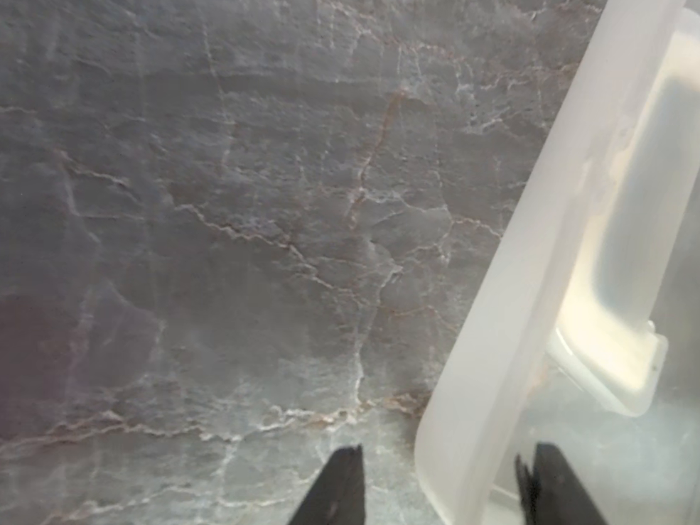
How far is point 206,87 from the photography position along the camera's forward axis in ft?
0.447

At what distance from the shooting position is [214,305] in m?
0.139

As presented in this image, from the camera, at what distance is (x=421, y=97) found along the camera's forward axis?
0.152 m

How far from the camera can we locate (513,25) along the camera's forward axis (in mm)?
159

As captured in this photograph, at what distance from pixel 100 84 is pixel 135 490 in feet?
0.314

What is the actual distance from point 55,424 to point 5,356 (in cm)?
1.9

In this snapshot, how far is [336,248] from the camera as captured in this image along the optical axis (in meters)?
0.147

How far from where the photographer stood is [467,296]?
0.519 feet

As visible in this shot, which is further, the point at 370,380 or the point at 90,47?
the point at 370,380

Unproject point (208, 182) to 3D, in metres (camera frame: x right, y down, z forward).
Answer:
(-0.037, -0.021, 0.138)

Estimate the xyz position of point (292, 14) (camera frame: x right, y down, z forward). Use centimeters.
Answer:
(-1.7, -7.0, 14.1)

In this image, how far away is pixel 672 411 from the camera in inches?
7.15

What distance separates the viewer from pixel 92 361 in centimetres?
13.3

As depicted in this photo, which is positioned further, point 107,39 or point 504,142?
point 504,142

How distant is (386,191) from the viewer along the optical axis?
0.150 m

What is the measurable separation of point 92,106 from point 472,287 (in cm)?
11.8

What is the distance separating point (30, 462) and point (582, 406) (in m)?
0.163

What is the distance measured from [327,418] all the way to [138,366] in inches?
2.02

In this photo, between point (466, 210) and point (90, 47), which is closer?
point (90, 47)

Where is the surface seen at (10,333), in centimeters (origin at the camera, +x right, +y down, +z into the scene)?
(-7.7, 1.4, 12.9)

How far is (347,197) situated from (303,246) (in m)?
0.019
